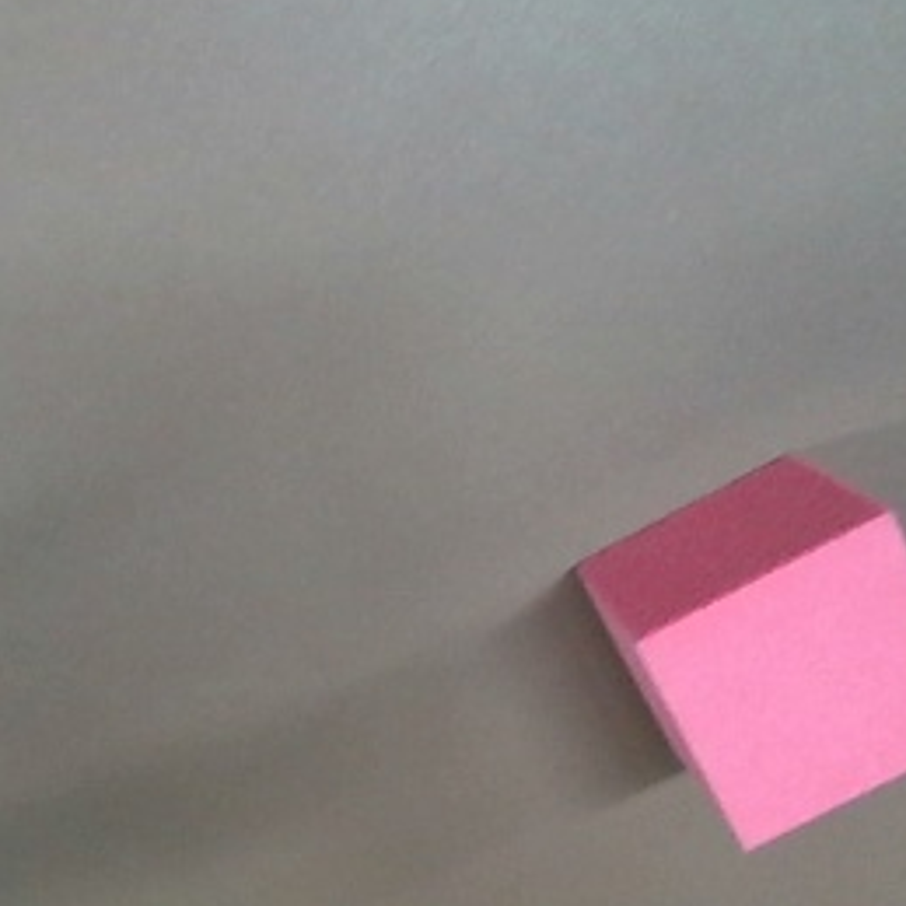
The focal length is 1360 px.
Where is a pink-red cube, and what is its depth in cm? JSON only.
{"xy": [774, 624], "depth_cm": 28.9}
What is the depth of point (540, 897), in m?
0.376
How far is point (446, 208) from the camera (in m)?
0.320
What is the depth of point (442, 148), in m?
0.315
